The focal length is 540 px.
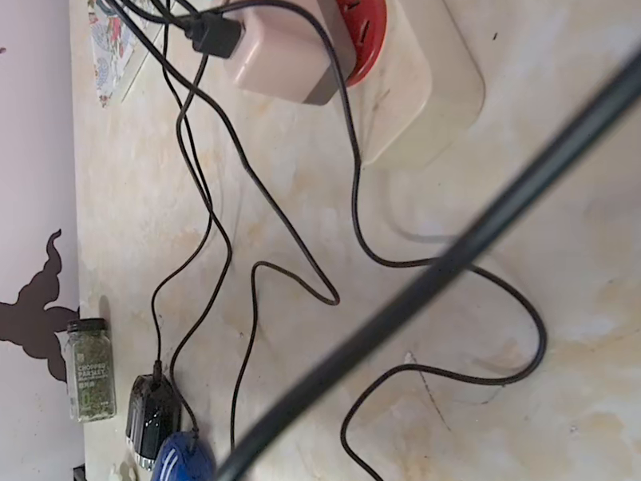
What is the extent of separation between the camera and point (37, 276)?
28.29 inches

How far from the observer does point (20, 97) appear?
71.9 cm

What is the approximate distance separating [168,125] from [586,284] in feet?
1.159

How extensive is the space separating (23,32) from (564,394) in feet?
2.608

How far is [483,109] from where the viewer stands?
0.711ft

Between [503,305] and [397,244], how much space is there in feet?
0.185

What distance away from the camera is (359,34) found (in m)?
0.225

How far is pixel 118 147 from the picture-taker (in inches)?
21.69

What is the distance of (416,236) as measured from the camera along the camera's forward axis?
239 millimetres

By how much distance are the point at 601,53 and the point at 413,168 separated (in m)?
0.073

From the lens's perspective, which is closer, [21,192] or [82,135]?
[82,135]

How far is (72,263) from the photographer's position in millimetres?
749

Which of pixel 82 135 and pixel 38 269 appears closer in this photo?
pixel 82 135

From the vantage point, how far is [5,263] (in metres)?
0.694

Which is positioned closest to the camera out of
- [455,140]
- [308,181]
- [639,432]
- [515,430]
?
[639,432]

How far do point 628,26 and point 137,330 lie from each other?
17.78 inches

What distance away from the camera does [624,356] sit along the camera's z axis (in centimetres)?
17.4

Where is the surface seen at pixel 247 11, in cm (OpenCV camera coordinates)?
(-2.6, -7.3, 19.3)

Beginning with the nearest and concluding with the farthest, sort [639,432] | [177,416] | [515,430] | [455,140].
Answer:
[639,432]
[515,430]
[455,140]
[177,416]

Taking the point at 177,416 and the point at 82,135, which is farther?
the point at 82,135

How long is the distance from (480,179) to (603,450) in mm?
97

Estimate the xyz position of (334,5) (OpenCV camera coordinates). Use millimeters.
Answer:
(3, -84, 224)

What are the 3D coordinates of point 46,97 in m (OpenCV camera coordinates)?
(-0.388, -0.187, 0.741)
